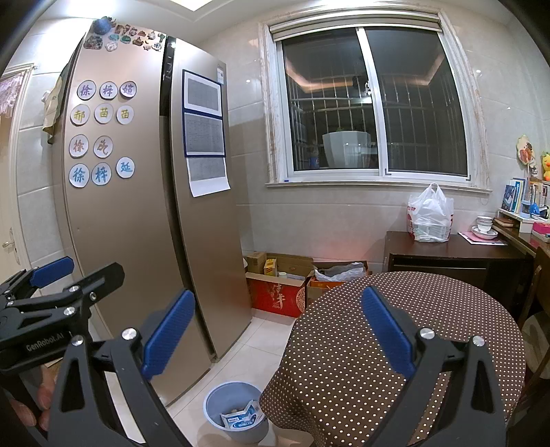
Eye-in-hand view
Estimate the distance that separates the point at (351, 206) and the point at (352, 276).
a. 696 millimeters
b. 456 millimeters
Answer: b. 456 millimeters
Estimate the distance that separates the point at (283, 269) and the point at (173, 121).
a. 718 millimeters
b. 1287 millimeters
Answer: b. 1287 millimeters
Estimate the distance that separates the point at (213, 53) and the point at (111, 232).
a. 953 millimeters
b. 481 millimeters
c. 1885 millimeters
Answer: c. 1885 millimeters
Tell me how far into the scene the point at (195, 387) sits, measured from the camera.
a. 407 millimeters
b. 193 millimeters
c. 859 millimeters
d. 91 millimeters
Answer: c. 859 millimeters
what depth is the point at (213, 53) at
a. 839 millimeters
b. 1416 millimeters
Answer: b. 1416 millimeters
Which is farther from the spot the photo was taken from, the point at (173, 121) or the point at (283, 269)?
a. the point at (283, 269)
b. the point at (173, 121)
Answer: a. the point at (283, 269)
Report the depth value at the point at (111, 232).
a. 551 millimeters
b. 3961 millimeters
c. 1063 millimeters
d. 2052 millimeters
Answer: a. 551 millimeters
